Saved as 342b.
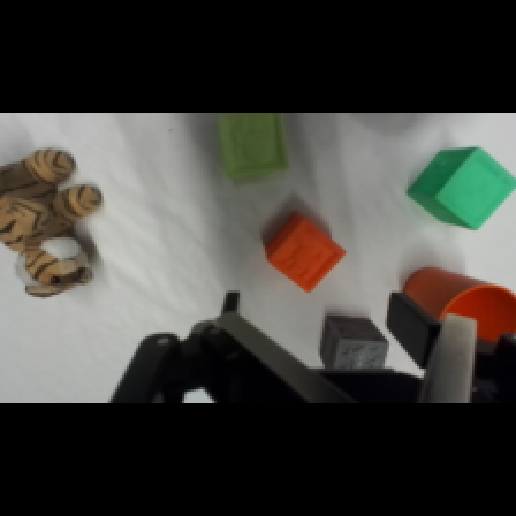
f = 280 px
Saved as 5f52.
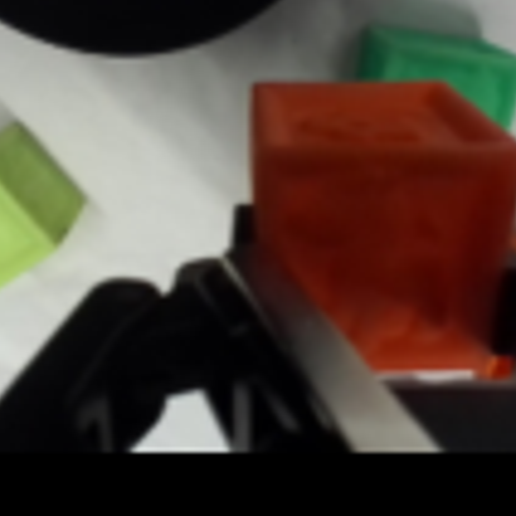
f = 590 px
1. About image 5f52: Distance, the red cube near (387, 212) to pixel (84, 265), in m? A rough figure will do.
0.24 metres
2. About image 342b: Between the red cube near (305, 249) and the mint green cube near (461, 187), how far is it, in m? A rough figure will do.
0.15 metres
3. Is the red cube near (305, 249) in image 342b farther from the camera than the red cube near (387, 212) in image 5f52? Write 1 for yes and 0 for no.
1
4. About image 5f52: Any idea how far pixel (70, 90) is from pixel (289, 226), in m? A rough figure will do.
0.20 metres
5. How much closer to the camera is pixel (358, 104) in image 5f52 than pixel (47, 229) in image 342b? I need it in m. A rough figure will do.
0.13 metres
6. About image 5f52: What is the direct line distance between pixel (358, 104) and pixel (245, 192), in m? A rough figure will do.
0.17 metres
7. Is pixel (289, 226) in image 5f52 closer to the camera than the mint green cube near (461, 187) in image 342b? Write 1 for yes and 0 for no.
1
